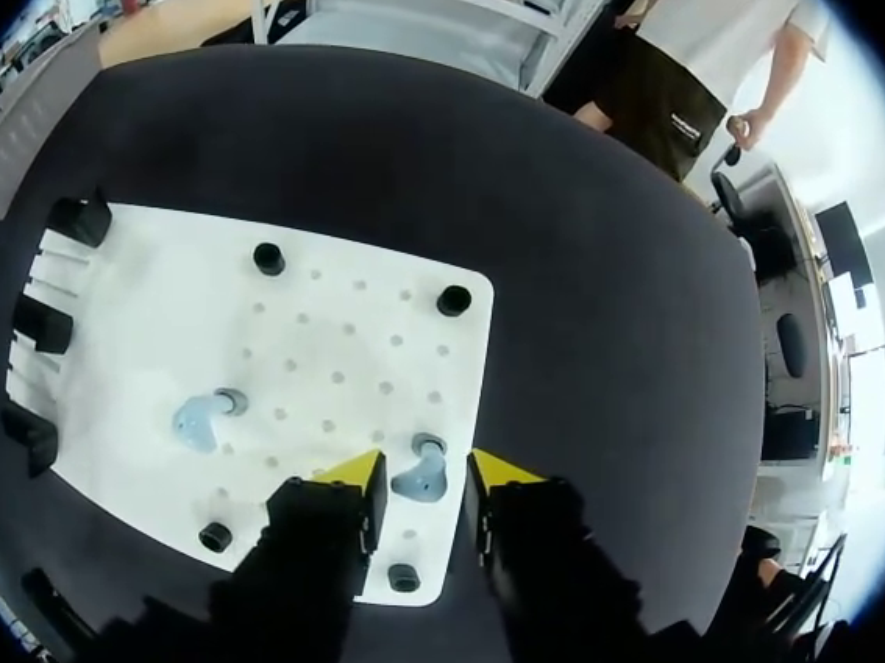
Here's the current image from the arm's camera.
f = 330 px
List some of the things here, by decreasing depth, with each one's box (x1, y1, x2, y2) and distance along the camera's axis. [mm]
- white perforated board: [8, 204, 493, 605], 130 mm
- light blue plastic part: [390, 435, 448, 502], 96 mm
- light blue plastic part: [172, 388, 247, 454], 84 mm

